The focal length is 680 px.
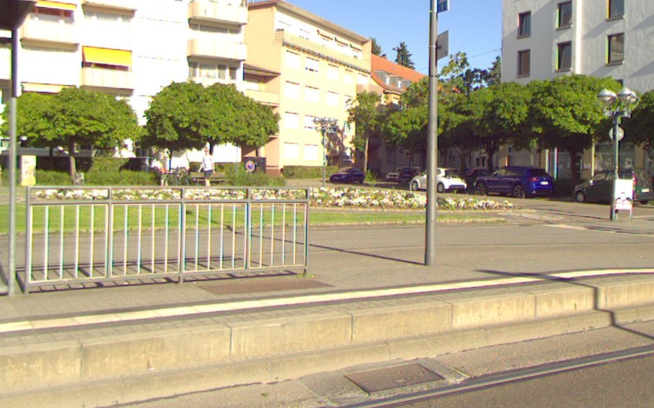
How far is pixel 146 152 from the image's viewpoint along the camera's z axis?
50843mm

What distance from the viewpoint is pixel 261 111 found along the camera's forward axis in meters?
37.7

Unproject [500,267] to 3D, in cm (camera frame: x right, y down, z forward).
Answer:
(191, 66, 754)

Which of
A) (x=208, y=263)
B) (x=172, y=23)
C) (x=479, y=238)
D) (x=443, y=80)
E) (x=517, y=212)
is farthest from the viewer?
(x=443, y=80)

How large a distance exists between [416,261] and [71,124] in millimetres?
27064

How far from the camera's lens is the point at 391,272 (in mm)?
7157

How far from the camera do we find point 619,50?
1799 inches

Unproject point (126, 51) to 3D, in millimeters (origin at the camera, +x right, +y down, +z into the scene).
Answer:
(-14439, -10584, 48783)

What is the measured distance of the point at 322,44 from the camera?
227 feet

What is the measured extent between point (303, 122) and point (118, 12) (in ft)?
74.1

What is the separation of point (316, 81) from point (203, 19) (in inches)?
747

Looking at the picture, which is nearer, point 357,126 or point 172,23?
point 172,23

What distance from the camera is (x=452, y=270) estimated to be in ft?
24.1

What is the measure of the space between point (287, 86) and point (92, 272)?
57.6m

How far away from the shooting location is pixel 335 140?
241ft

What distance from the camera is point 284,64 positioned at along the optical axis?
62.9m

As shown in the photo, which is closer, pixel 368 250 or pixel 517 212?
pixel 368 250

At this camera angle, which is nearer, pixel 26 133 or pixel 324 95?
pixel 26 133

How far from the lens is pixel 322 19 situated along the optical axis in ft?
235

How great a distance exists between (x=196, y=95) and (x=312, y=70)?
114ft

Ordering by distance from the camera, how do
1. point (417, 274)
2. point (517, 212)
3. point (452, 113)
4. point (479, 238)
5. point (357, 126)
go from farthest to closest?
point (357, 126) > point (452, 113) > point (517, 212) > point (479, 238) > point (417, 274)

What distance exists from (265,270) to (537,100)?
3087cm

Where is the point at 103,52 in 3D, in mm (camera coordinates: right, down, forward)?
(-15771, -10336, 47819)
